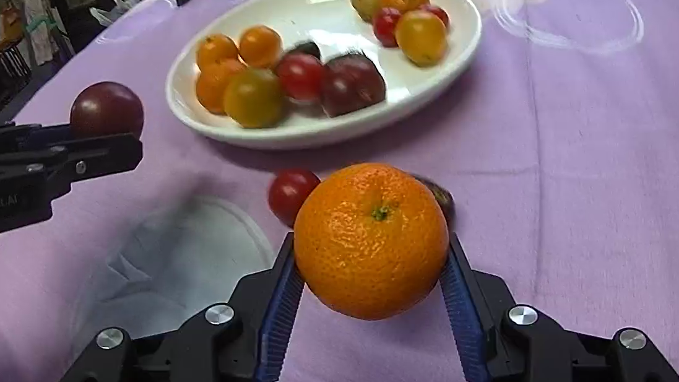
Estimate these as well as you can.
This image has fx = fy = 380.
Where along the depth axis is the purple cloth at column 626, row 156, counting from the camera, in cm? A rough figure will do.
About 19 cm from the camera.
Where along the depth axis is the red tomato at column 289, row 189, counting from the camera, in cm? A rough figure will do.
About 19 cm from the camera.
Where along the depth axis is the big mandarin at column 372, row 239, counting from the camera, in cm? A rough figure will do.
About 10 cm from the camera.
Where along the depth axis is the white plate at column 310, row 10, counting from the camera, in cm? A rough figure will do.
About 38 cm from the camera.
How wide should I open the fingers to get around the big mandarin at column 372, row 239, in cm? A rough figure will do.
Roughly 4 cm.
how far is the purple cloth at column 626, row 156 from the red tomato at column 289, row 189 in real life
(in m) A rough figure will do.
About 0.19 m.
